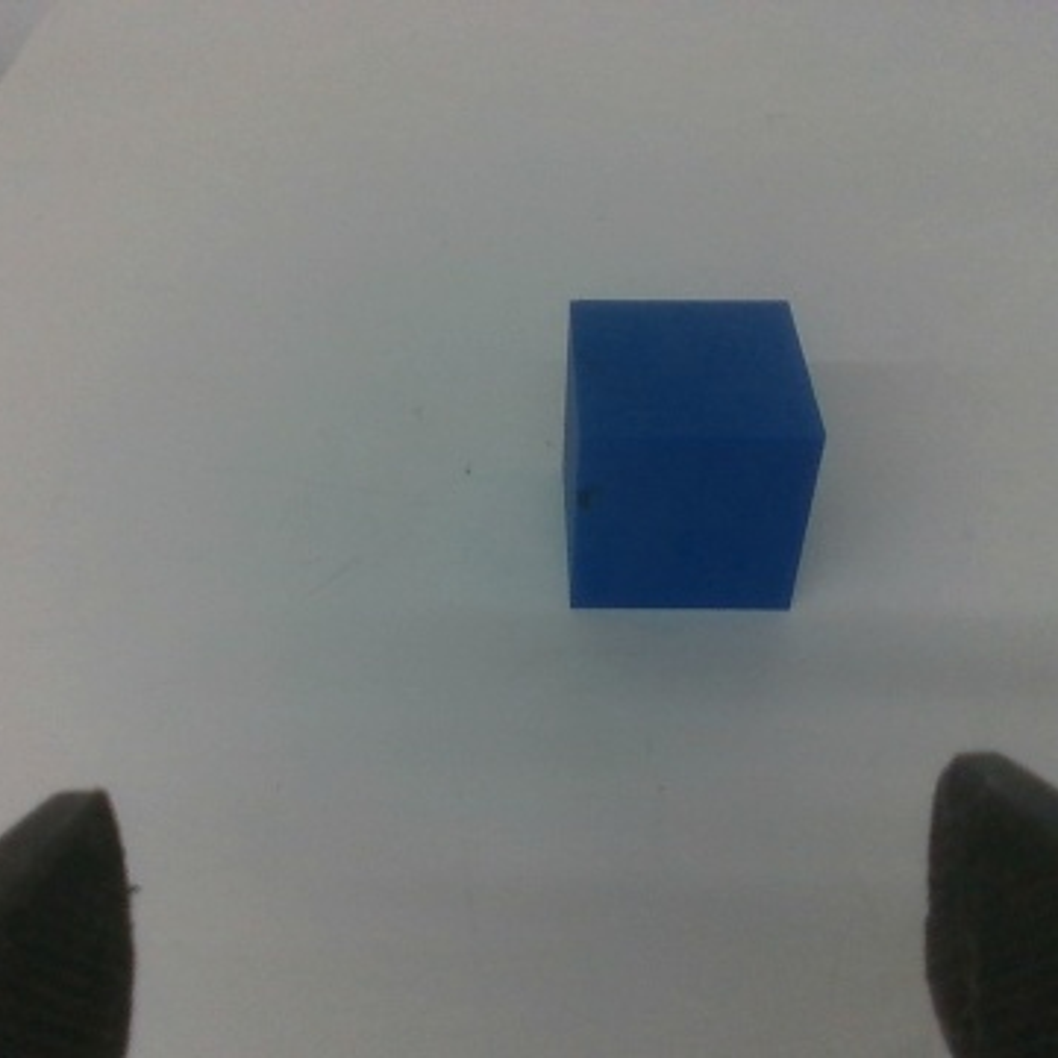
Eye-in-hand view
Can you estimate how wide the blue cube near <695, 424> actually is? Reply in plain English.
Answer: 4.9 centimeters or so.
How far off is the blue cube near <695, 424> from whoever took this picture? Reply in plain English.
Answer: About 25.7 centimeters.
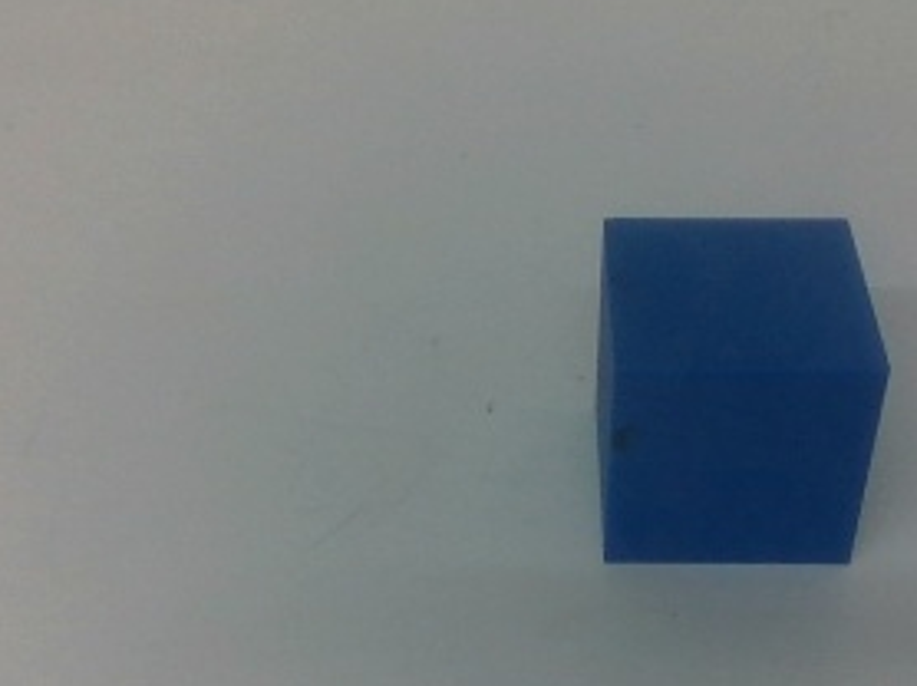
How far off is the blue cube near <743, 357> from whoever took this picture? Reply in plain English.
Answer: About 25.7 centimeters.
